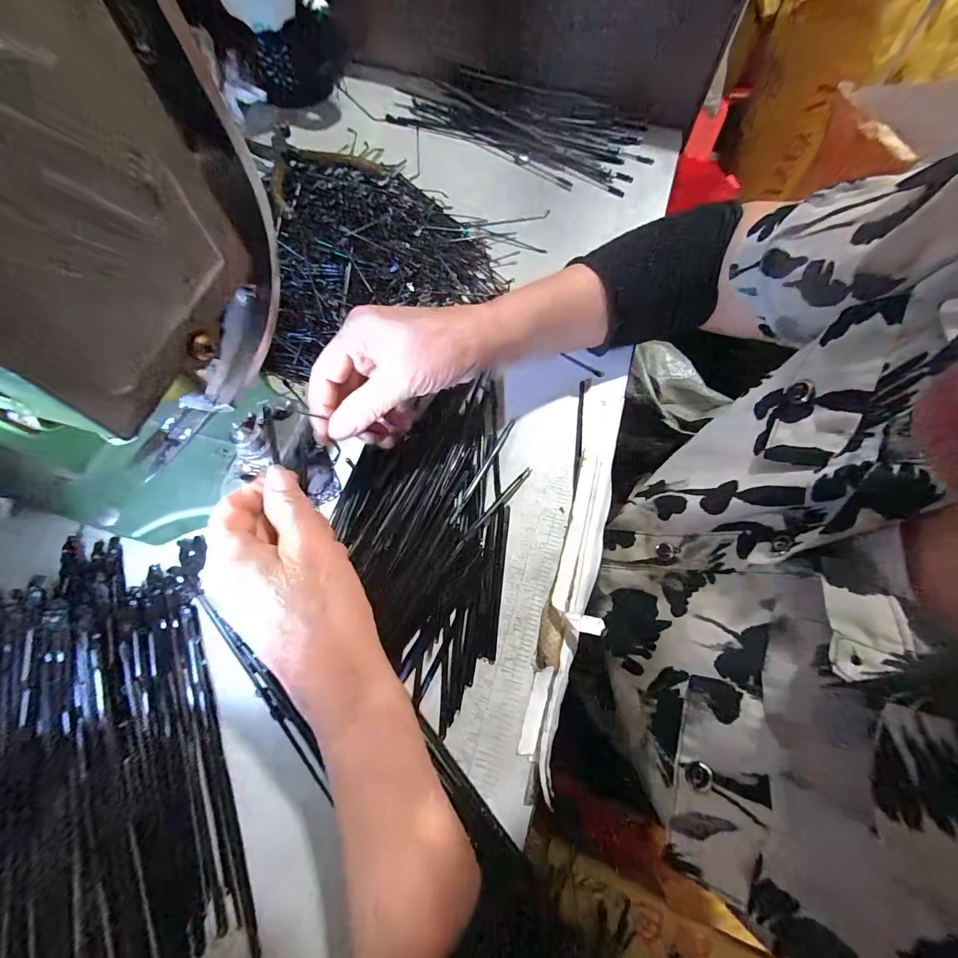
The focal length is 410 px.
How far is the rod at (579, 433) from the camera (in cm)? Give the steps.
Edges: (583, 380), (574, 501)
True size ~ 9.1 cm
Apparent size = sqrt((583 - 574)**2 + (501 - 380)**2) = 121 px
Distance = focal length * true size / apparent size = 410 * 9.1 / 121 = 30.8 cm
